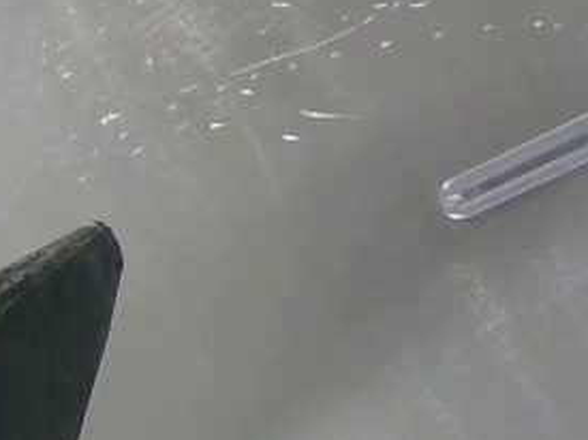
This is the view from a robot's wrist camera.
I'm wondering how far the surface at x=561, y=131 is from the surface at x=193, y=315. Reply in plain English.
Somewhere around 0.126 m.
In this picture, how far from the camera is the surface at x=563, y=225? Reply in plain English.
The camera is 0.249 m from the surface at x=563, y=225.
Depth of the surface at x=238, y=101 from the viewer? Reply in plain English.
0.254 m, roughly.
